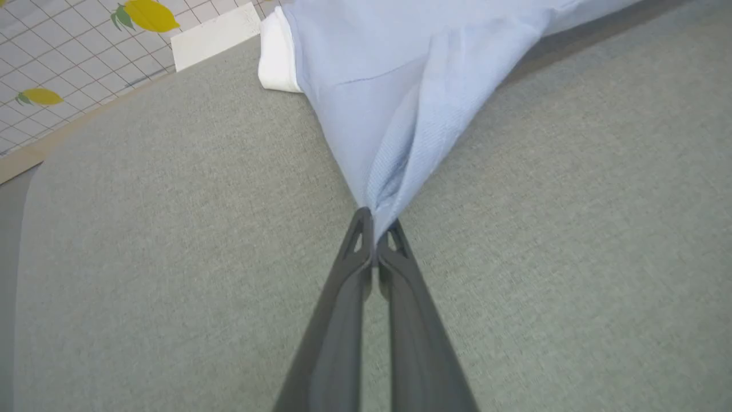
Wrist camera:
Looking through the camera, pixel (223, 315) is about 17.7 cm away.
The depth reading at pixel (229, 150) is 22.3 cm.
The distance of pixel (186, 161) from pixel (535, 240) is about 26.3 cm.
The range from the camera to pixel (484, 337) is 15.4 cm.
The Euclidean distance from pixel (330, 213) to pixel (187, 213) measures 11.3 cm.
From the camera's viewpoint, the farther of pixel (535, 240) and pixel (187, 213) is pixel (187, 213).
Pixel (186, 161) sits 22.7 cm from the camera.
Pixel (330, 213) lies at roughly 18.9 cm from the camera.
